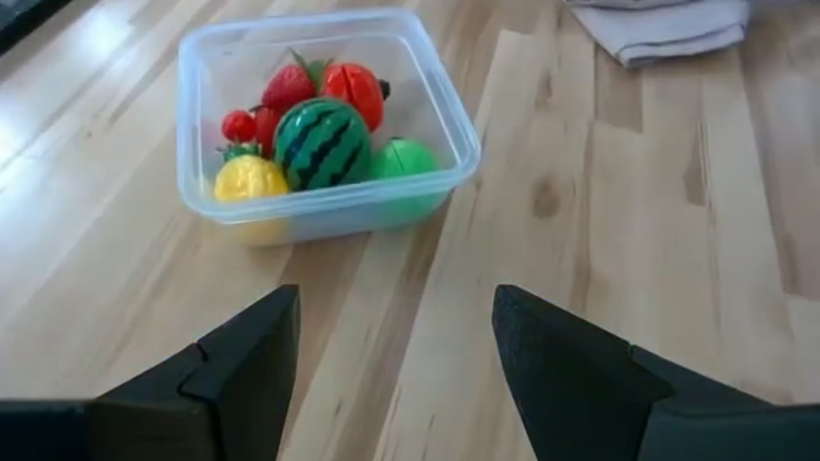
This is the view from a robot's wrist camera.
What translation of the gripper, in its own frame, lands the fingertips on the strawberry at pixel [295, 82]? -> 59mm to the left / 41mm up / 245mm forward
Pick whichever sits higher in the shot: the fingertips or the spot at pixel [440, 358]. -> The fingertips
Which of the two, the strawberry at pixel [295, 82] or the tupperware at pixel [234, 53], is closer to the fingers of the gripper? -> The strawberry
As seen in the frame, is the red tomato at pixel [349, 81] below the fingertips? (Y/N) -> N
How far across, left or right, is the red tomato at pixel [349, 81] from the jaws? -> 21mm to the left
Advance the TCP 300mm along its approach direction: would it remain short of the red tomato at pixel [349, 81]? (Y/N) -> N
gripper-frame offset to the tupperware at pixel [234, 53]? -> 107mm to the left / 60mm up / 271mm forward
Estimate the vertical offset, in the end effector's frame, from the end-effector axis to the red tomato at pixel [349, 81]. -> 42mm up
